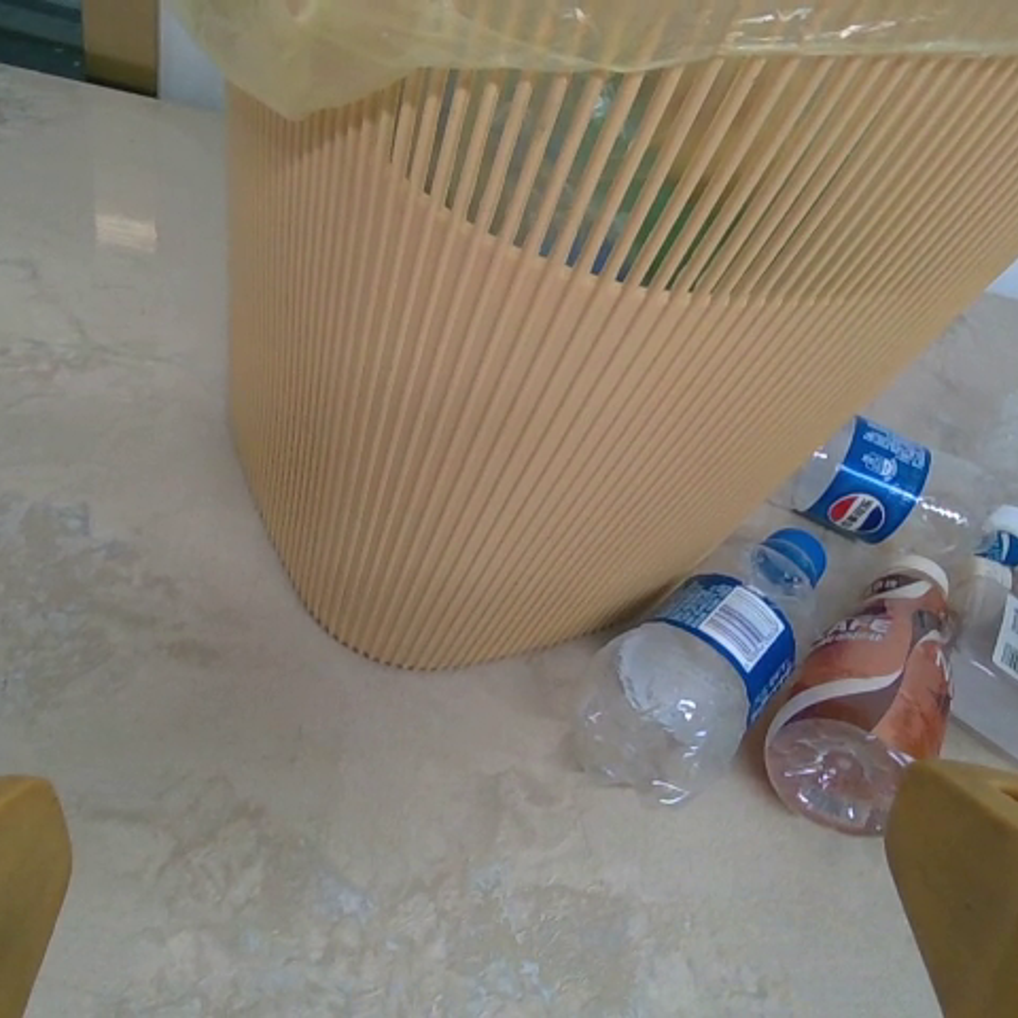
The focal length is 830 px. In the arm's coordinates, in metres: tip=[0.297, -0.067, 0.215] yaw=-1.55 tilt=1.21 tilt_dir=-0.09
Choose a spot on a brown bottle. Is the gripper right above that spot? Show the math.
Brown bottle: pixel (864, 703)
Where the gripper would land: below the picture
Error right in the picture ≈ 0.193 m
Error up in the picture ≈ 0.113 m
Picture right, in the arm's axes = (cos(yaw), sin(yaw)) = (cos(-1.55), sin(-1.55)) = (0.021, -1.000)
Picture up, in the arm's axes = (-sin(yaw), cos(yaw)) = (1.000, 0.021)
Move = error right · picture right + error up · picture up = 0.193 · (0.021, -1.000) + 0.113 · (1.000, 0.021) = (0.117, -0.191) m
Goal = tip + move = (0.297, -0.067) + (0.117, -0.191) = (0.414, -0.258) m
Length of the move = √(0.117² + (-0.191)²) = 0.224 m
Lined up (within 0.02 m)? 0.224 ≥ 0.02, so no
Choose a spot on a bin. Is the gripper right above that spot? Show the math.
Bin: pixel (641, 361)
Where the gripper would land: below the picture
Error right in the picture ≈ 0.047 m
Error up in the picture ≈ 0.118 m
Picture right, in the arm's axes = (cos(yaw), sin(yaw)) = (cos(-1.55), sin(-1.55)) = (0.021, -1.000)
Picture up, in the arm's axes = (-sin(yaw), cos(yaw)) = (1.000, 0.021)
Move = error right · picture right + error up · picture up = 0.047 · (0.021, -1.000) + 0.118 · (1.000, 0.021) = (0.119, -0.045) m
Goal = tip + move = (0.297, -0.067) + (0.119, -0.045) = (0.416, -0.112) m
Length of the move = √(0.119² + (-0.045)²) = 0.127 m
Lined up (within 0.02 m)? 0.127 ≥ 0.02, so no
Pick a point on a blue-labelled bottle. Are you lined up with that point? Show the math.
Blue-labelled bottle: pixel (694, 679)
Where the gripper would land: below the picture
Error right in the picture ≈ 0.127 m
Error up in the picture ≈ 0.116 m
Picture right, in the arm's axes = (cos(yaw), sin(yaw)) = (cos(-1.55), sin(-1.55)) = (0.021, -1.000)
Picture up, in the arm's axes = (-sin(yaw), cos(yaw)) = (1.000, 0.021)
Move = error right · picture right + error up · picture up = 0.127 · (0.021, -1.000) + 0.116 · (1.000, 0.021) = (0.119, -0.125) m
Goal = tip + move = (0.297, -0.067) + (0.119, -0.125) = (0.416, -0.192) m
Length of the move = √(0.119² + (-0.125)²) = 0.173 m
Lined up (within 0.02 m)? 0.173 ≥ 0.02, so no
